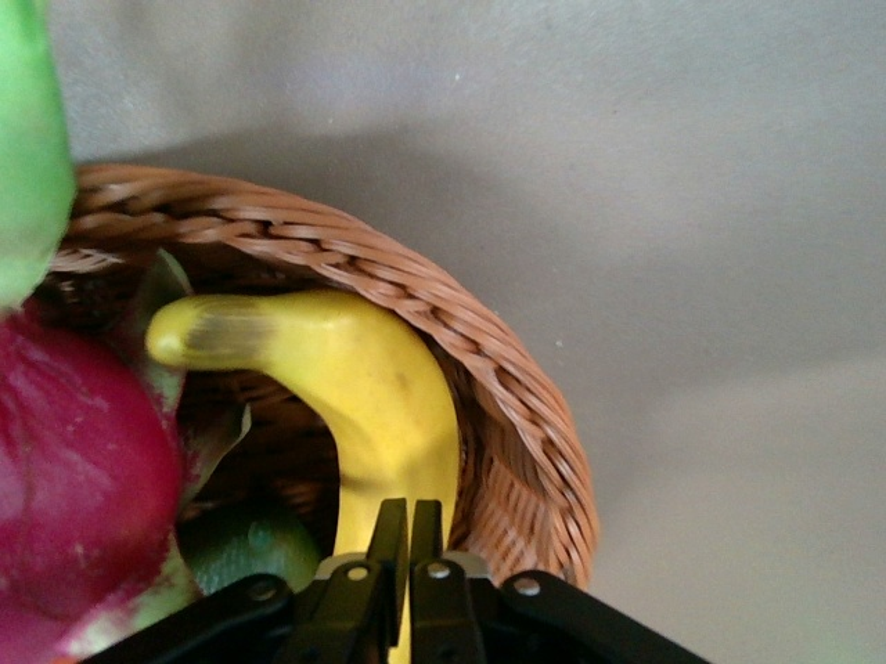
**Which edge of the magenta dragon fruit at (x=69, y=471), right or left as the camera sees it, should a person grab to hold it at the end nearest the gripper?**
Right.

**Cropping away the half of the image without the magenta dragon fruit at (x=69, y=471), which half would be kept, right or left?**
Left.

